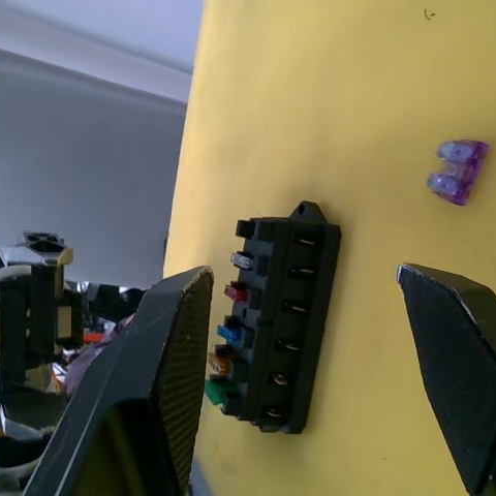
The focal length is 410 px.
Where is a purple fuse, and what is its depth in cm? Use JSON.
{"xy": [462, 155], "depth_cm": 11.3}
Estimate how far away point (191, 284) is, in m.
0.083
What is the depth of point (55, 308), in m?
0.233
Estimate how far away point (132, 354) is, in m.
0.064
